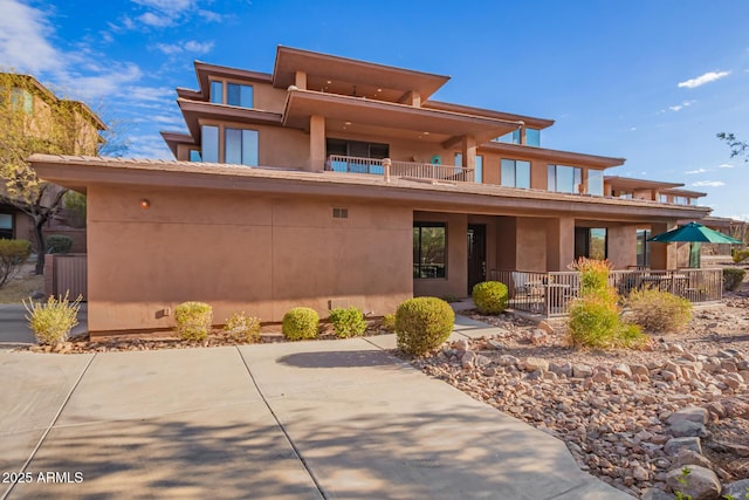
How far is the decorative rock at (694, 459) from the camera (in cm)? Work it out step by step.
Edges: (671, 461), (710, 461)
Actual span ~ 35.1 cm
Apparent span = 710 - 671 = 39 px
Focal length ~ 370 px
Distance = focal length * actual span / apparent span = 370 * 35.1 / 39 = 333.0 cm
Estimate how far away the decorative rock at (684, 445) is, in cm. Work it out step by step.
Edges: (663, 448), (701, 445)
Actual span ~ 36.2 cm
Apparent span = sqrt((701 - 663)**2 + (448 - 445)**2) = 38 px
Distance = focal length * actual span / apparent span = 370 * 36.2 / 38 = 352.5 cm
